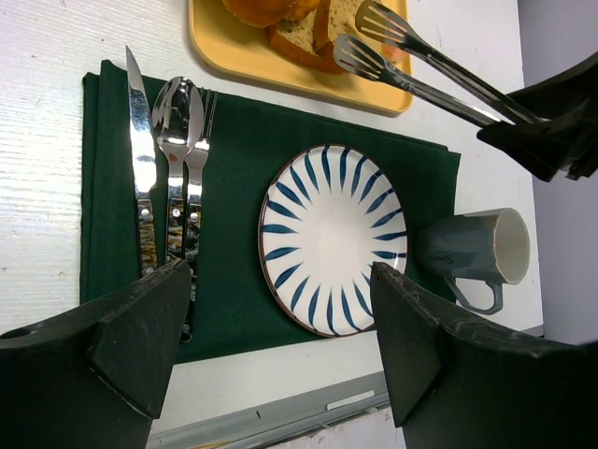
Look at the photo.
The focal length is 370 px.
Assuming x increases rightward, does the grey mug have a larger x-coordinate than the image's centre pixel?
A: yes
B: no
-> A
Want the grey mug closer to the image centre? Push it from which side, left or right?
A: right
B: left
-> A
